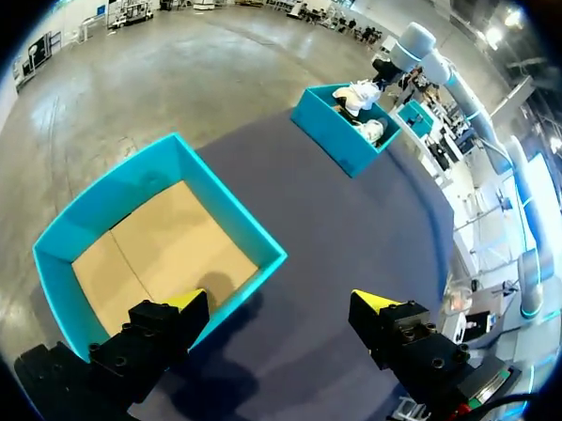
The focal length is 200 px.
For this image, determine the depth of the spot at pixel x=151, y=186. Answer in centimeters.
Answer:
35.0 centimetres.
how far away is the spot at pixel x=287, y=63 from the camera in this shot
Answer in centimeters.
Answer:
264.5 centimetres.
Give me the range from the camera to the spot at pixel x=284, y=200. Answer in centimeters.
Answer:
49.3 centimetres.
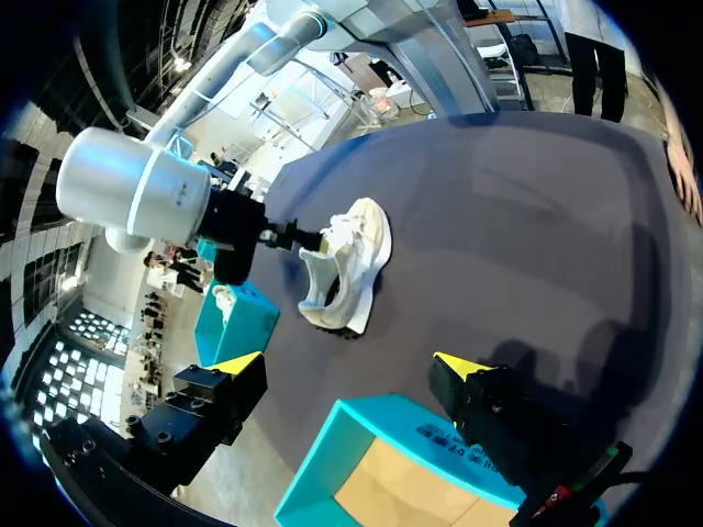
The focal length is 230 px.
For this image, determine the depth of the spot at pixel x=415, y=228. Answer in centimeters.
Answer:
43.3 centimetres.
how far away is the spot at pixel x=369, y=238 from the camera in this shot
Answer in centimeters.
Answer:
42.2 centimetres.
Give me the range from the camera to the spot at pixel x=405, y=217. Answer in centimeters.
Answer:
45.9 centimetres.
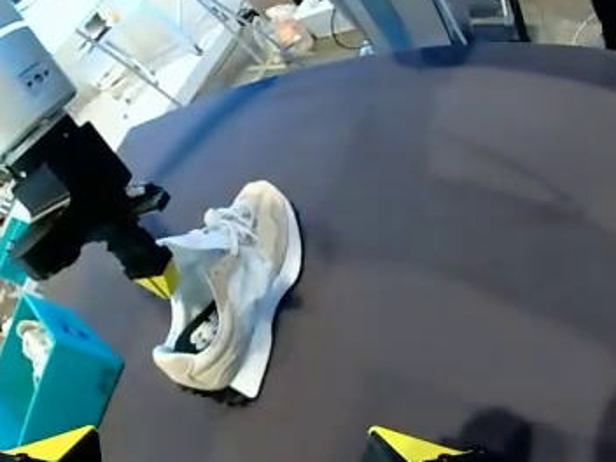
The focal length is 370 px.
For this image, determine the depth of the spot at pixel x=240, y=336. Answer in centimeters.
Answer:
37.9 centimetres.
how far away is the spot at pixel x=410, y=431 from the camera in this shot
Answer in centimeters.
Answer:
29.4 centimetres.
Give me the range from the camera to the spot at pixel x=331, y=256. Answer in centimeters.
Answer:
44.3 centimetres.
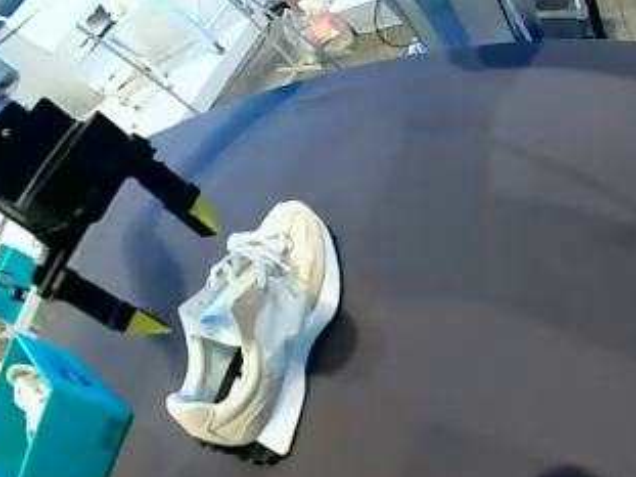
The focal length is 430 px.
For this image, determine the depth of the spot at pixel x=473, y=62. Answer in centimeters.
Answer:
54.1 centimetres.
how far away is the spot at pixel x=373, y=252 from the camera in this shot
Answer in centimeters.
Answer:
46.6 centimetres.
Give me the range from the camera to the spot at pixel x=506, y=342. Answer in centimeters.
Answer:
33.1 centimetres.
